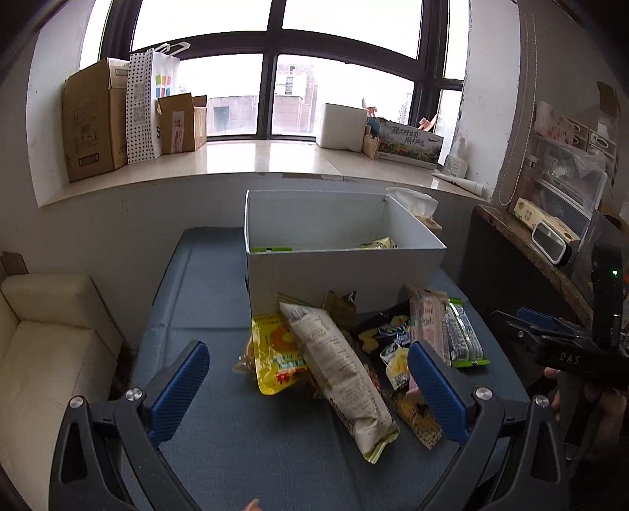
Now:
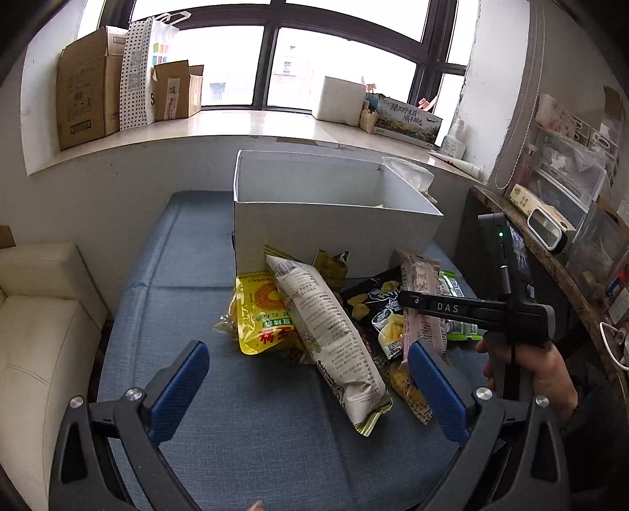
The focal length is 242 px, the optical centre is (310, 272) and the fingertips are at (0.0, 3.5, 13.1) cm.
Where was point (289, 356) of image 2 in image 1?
[303, 393]
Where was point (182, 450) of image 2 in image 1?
[206, 477]
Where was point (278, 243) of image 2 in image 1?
[290, 289]
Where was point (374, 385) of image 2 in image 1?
[381, 418]
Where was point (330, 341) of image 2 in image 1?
[340, 381]
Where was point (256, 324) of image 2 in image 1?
[272, 365]
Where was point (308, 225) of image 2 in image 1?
[317, 270]
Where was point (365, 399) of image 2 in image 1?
[372, 432]
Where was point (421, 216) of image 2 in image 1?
[425, 251]
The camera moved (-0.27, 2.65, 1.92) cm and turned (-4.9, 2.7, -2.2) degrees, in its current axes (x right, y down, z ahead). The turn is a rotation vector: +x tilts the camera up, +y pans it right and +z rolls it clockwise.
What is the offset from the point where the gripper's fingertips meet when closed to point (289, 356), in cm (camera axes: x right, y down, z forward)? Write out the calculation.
In image 1: (303, 393)
Lens distortion: too large to triangulate
Depth ~ 23.9 cm
Right of the camera ~ -2.2 cm
Down from the camera ~ 8.7 cm
From the fingertips = (right, down, depth) - fingertips = (-2.2, 8.7, 23.9) - (0.0, 3.5, 13.1) = (-2.2, 5.2, 10.8) cm
Between the fingers? no
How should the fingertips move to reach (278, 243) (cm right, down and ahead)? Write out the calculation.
In image 1: (290, 289)
Lens distortion: small
Corrected for the turn = (290, 289) rotated by (4.9, -2.7, 2.2) degrees = (278, 267)
Shift in y = 267 - 243 = 24 px
Pixels from centre = 267 - 272 = -5 px
Depth = (focal length * move down - pixels from centre * move ahead) / shift = (242 * 2.65 - (-5) * 1.92) / 24 = (641.3 - (-9.6)) / 24 = 650.9 / 24 = 27.1 cm
Right of the camera = (x - centre x) * depth / focal length = (278 - 310) * 27.1 / 242 = -3.6 cm
Down from the camera = (y - centre y) * depth / focal length = (243 - 272) * 27.1 / 242 = -3.2 cm
From the fingertips = (right, down, depth) - fingertips = (-3.6, -3.2, 27.1) - (0.0, 3.5, 13.1) = (-3.6, -6.7, 14.0) cm
Between the fingers? no
